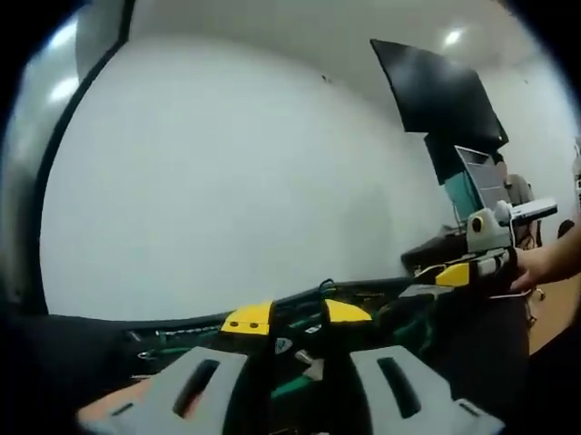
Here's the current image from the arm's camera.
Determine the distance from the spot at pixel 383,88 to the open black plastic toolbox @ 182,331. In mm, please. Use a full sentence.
The direct distance between the spot at pixel 383,88 and the open black plastic toolbox @ 182,331 works out to 2636mm.
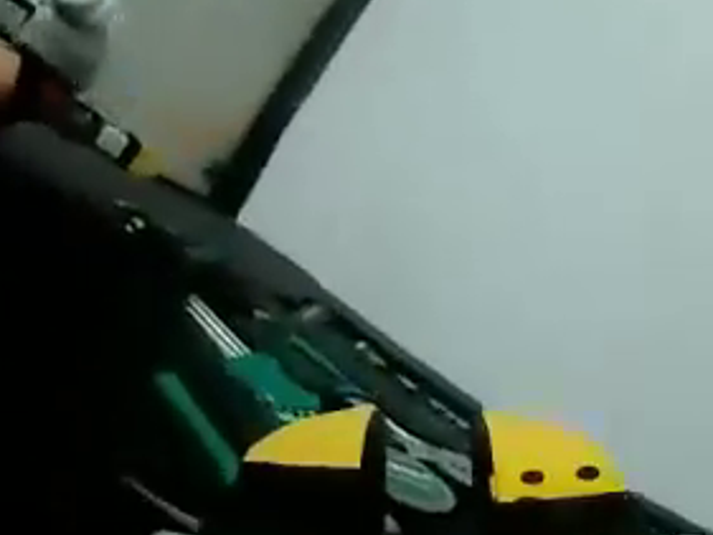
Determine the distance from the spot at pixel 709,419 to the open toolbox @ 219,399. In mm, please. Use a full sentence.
The direct distance between the spot at pixel 709,419 and the open toolbox @ 219,399 works out to 517mm.
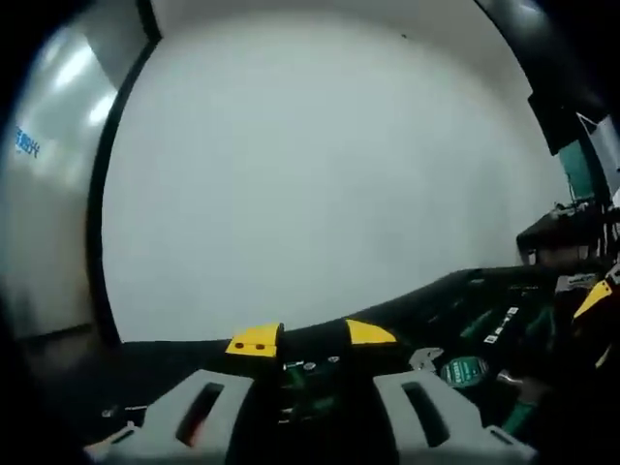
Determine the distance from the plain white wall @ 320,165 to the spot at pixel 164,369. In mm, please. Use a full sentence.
The direct distance between the plain white wall @ 320,165 and the spot at pixel 164,369 works out to 638mm.
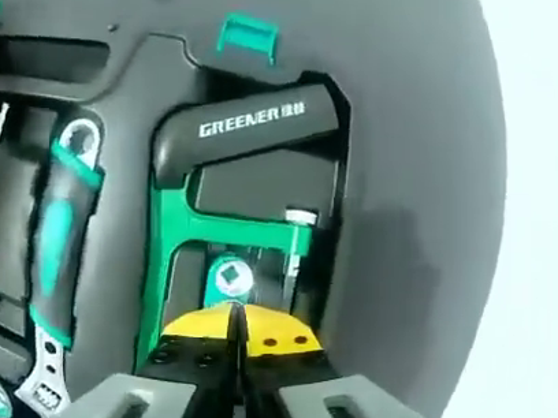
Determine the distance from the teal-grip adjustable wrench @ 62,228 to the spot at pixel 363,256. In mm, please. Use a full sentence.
The direct distance between the teal-grip adjustable wrench @ 62,228 and the spot at pixel 363,256 works out to 158mm.
